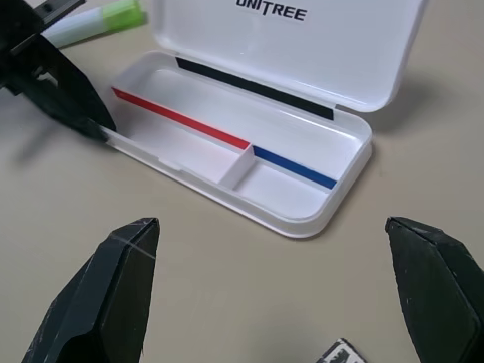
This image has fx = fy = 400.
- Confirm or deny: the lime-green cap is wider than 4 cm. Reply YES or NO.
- NO
